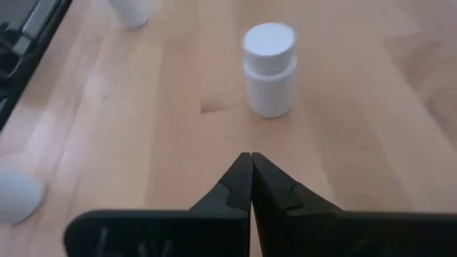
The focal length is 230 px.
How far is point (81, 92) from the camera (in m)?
0.278
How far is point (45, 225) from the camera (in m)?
0.190
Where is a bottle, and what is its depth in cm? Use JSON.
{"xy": [268, 46], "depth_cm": 16.0}
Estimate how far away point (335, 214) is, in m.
0.038
